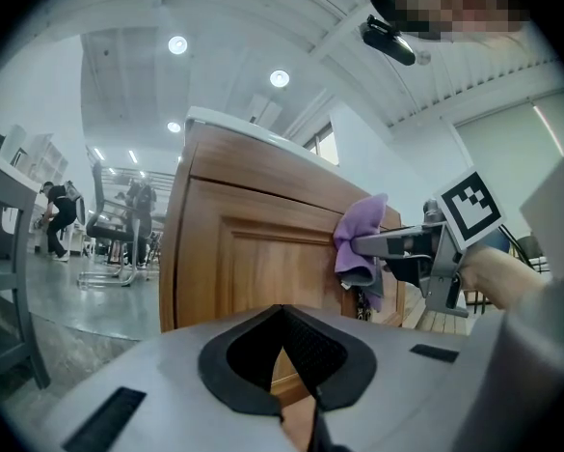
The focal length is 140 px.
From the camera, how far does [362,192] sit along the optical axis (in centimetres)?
28.4

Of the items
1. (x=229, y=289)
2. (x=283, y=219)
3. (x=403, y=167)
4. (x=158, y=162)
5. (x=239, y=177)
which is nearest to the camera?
(x=229, y=289)

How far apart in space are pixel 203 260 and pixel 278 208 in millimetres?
97

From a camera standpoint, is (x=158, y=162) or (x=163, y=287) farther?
(x=158, y=162)

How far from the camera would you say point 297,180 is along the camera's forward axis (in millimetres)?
192

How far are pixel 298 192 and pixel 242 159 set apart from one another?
8.0 cm

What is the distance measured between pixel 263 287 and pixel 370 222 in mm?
165

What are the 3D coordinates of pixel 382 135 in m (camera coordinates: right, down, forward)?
(1.768, -1.615, 2.078)

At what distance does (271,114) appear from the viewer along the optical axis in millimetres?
4185

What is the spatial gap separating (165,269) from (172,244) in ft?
0.072

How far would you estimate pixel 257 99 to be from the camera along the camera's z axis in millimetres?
3716

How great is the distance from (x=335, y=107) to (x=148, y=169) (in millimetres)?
6600

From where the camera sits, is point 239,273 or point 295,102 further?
point 295,102

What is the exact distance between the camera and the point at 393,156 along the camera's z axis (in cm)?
210.5

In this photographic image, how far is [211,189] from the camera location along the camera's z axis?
5.25 inches

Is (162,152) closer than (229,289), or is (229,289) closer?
(229,289)

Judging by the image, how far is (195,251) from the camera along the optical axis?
0.379ft

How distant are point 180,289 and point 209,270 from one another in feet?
0.098

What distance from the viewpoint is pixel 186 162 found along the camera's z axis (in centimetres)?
12.2

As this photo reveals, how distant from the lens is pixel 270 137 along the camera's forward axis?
183 millimetres

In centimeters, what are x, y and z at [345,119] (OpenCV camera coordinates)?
(159.5, -269.2, 307.4)

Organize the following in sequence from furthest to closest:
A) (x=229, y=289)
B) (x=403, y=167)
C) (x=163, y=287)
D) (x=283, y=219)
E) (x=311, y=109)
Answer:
(x=311, y=109), (x=403, y=167), (x=283, y=219), (x=229, y=289), (x=163, y=287)

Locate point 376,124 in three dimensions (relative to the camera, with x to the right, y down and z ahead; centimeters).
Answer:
(155.3, -169.6, 190.7)
